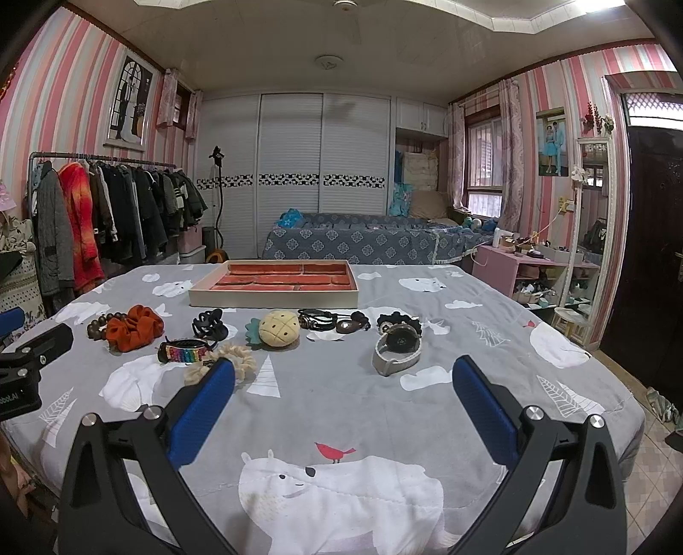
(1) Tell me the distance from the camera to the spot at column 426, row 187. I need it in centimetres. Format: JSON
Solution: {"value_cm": 387}
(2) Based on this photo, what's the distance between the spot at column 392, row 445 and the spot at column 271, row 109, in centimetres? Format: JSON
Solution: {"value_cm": 411}
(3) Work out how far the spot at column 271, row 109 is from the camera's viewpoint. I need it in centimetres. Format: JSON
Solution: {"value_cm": 316}
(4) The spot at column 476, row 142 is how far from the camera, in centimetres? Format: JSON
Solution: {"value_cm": 312}
